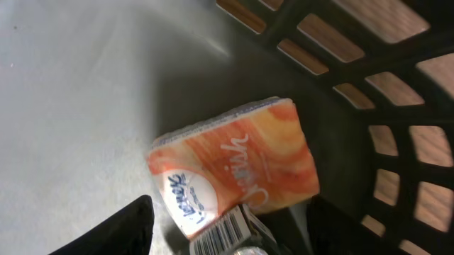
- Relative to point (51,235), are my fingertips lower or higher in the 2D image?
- higher
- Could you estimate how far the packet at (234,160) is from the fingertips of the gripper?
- about 0.021 m
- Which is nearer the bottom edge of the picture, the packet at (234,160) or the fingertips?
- the fingertips
